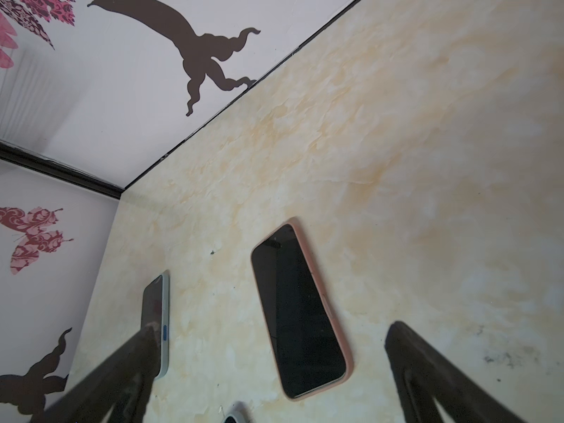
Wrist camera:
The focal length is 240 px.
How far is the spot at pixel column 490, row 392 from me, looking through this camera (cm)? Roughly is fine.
16 centimetres.
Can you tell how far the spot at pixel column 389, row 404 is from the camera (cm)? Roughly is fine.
18 centimetres.
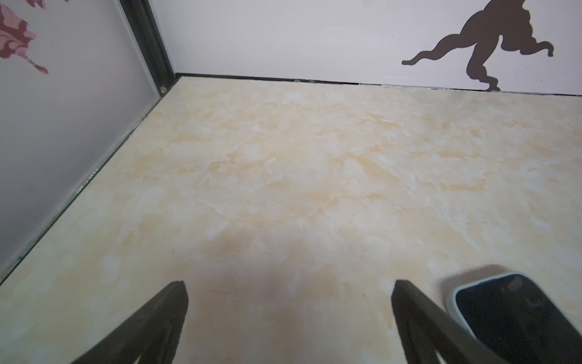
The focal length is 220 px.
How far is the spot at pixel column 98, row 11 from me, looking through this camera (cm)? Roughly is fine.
30 centimetres.
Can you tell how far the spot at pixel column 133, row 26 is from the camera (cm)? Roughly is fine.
35 centimetres.
